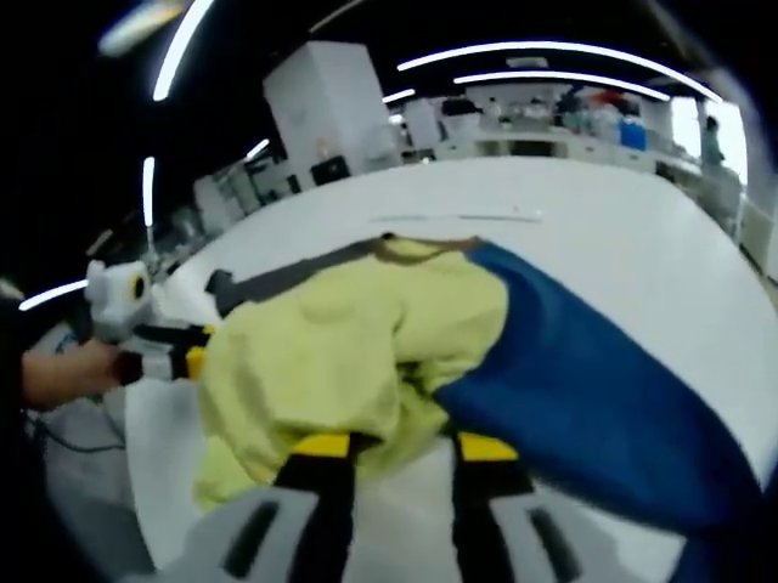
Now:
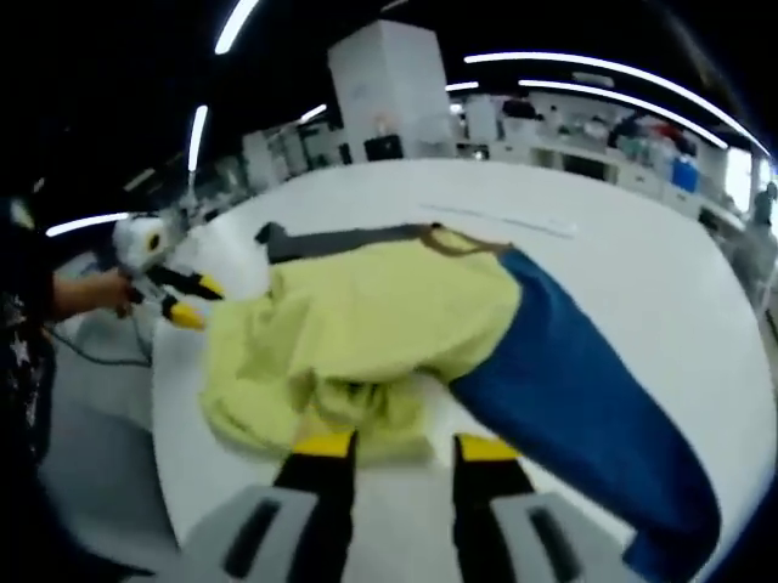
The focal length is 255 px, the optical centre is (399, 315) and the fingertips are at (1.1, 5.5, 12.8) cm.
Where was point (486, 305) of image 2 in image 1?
[469, 305]
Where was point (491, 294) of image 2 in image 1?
[470, 293]
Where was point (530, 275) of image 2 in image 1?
[505, 264]
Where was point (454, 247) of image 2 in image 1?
[412, 254]
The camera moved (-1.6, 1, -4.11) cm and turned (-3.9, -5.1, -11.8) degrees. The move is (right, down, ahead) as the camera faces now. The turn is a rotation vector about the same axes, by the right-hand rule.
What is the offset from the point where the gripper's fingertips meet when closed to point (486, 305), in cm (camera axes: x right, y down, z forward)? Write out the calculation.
Match in image 1: (469, 305)
Lens distortion: too large to triangulate
Estimated depth ≈ 21.3 cm
Right of the camera ≈ 7.6 cm
Down from the camera ≈ -0.9 cm
From the fingertips = (right, down, depth) − fingertips = (7.6, -0.9, 21.3) − (1.1, 5.5, 12.8) = (6.5, -6.4, 8.5) cm
If I closed now, would that point be between the fingertips? no
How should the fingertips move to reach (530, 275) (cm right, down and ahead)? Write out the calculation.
Match in image 1: (505, 264)
Lens distortion: too large to triangulate
Estimated depth ≈ 24.5 cm
Right of the camera ≈ 14.1 cm
Down from the camera ≈ -4.4 cm
From the fingertips = (right, down, depth) − fingertips = (14.1, -4.4, 24.5) − (1.1, 5.5, 12.8) = (13.0, -9.9, 11.7) cm
If I closed now, would that point be between the fingertips? no
